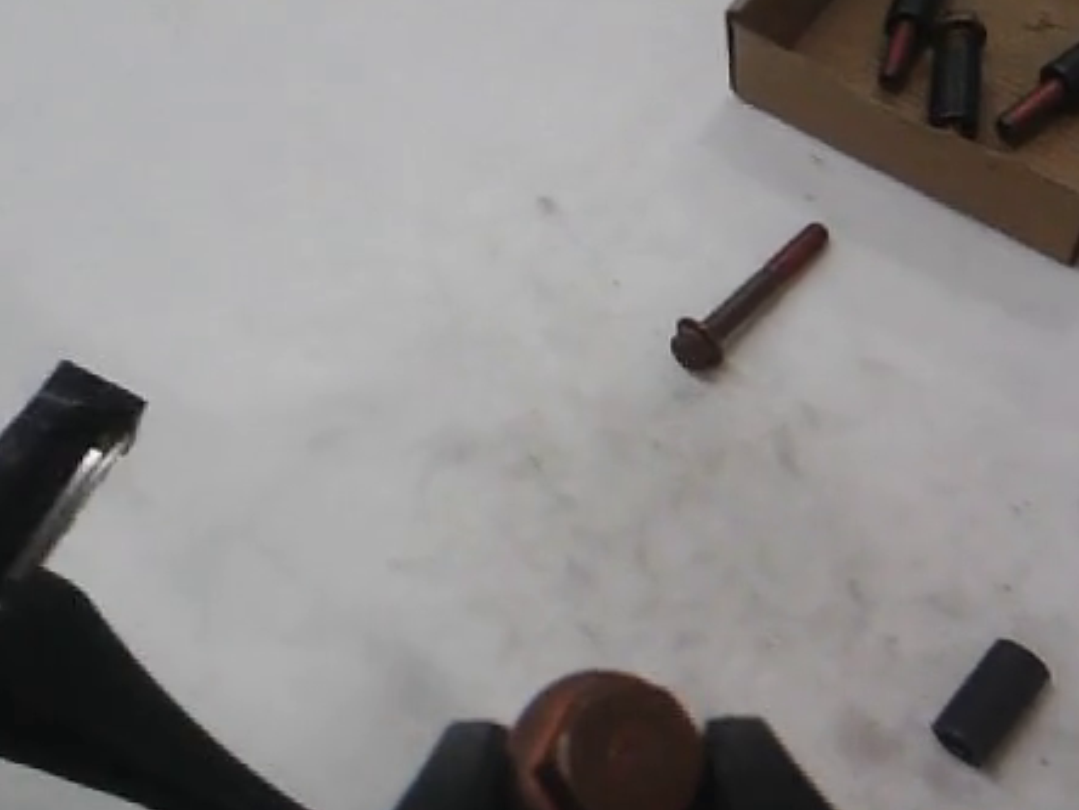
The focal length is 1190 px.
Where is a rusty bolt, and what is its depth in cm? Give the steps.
Pixel: (606, 747)
Opposite edges: (516, 780), (701, 780)
Size in the image = 701 − 516 = 185 px
True size ≈ 1.7 cm
Distance = focal length × true size / size in the image = 1190 × 1.7 / 185 = 10.9 cm
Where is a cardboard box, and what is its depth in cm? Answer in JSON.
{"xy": [805, 30], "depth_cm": 47.5}
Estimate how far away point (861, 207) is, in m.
0.438
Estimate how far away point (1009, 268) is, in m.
0.418
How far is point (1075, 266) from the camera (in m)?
0.415
